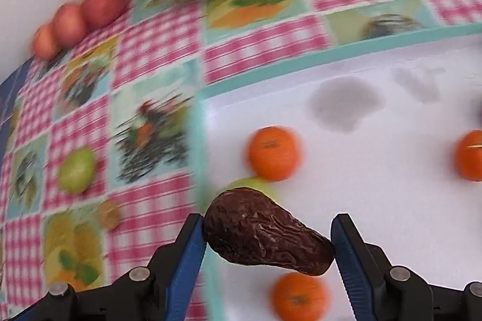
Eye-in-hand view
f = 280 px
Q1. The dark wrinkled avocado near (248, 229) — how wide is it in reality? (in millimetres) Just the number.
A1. 27

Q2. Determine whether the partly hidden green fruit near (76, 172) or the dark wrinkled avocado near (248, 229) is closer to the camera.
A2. dark wrinkled avocado

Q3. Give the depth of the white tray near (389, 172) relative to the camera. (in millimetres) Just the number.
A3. 187

